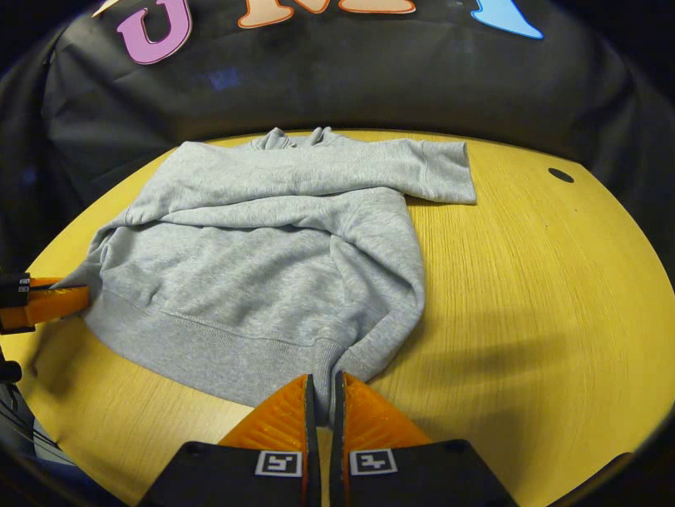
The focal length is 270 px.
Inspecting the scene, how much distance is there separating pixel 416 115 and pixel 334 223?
1.385 ft

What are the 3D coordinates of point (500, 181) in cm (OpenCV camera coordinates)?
(23.2, -11.8, 31.7)

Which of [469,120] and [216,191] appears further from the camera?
[469,120]

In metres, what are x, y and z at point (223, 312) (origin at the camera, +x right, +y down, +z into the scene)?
(-0.084, 0.048, 0.178)

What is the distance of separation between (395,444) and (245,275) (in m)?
0.172

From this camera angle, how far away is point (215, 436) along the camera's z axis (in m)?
0.111

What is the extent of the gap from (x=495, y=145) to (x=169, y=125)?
820 mm

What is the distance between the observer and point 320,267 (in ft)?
0.690

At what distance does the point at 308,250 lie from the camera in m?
0.223

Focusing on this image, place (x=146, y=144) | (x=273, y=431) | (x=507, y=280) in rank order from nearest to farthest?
(x=273, y=431)
(x=507, y=280)
(x=146, y=144)

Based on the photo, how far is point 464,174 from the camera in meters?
0.272

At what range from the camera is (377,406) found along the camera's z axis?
9.7 centimetres

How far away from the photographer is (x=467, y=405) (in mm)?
118

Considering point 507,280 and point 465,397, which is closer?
point 465,397

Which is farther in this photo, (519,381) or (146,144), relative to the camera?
(146,144)

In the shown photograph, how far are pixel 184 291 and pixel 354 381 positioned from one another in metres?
0.159

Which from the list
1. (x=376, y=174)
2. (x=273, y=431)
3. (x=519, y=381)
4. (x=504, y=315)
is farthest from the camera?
(x=376, y=174)

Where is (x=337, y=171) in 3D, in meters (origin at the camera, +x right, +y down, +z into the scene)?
(0.001, -0.096, 0.263)

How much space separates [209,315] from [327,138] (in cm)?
36.0

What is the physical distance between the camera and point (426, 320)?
168mm

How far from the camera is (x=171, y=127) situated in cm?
56.4

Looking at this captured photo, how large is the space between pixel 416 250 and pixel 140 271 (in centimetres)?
26.1

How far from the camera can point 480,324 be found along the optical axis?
16.0 cm
